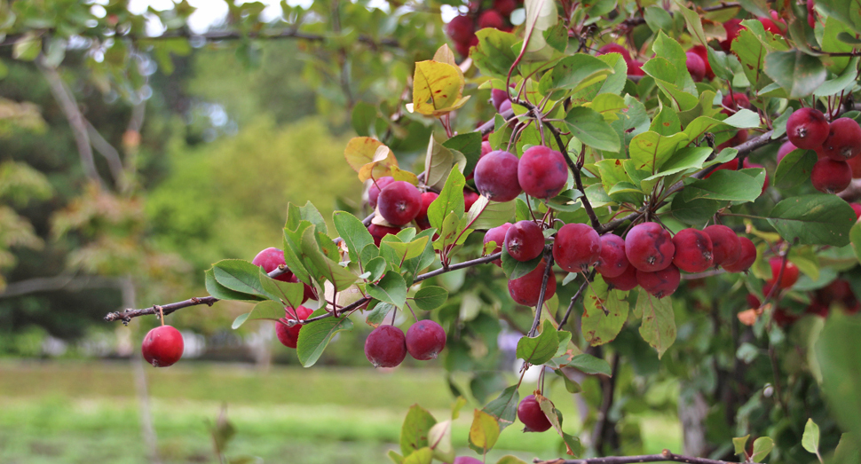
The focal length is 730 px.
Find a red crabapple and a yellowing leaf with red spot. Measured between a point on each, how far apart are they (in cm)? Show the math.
Red crabapple: pixel (649, 247), depth ≈ 37.8 cm
Yellowing leaf with red spot: pixel (437, 89), depth ≈ 39.9 cm
Offset across the image ≈ 13.9 cm
Depth offset = 39.9 − 37.8 = 2.1 cm
Distance = √(offset across the image² + depth offset²) = √(13.9² + 2.1²) = 14.1 cm
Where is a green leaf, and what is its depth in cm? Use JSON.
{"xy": [814, 220], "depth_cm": 42.5}
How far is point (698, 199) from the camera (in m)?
0.41
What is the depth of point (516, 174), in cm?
36.0
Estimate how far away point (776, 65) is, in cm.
38.0
